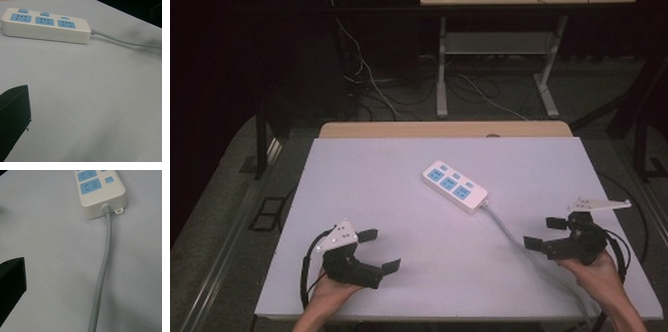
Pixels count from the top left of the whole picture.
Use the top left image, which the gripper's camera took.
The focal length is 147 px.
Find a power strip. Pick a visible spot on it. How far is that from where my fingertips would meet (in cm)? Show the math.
Where the fingertips would meet: at (97, 90), depth: about 11.4 cm
Power strip: at (45, 25), depth: about 26.6 cm
Ahead = object depth - fingertip depth = 26.6 - 11.4 = 15.2 cm
Right of the fingertips: about -8.2 cm
Down from the fingertips: about -10.8 cm
Total distance = sqrt(ahead^2 + right^2 + down^2) = sqrt(15.2^2 + (-8.2)^2 + (-10.8)^2) = 20.4 cm
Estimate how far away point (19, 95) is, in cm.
7.3
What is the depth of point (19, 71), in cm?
20.9
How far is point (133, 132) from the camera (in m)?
0.179
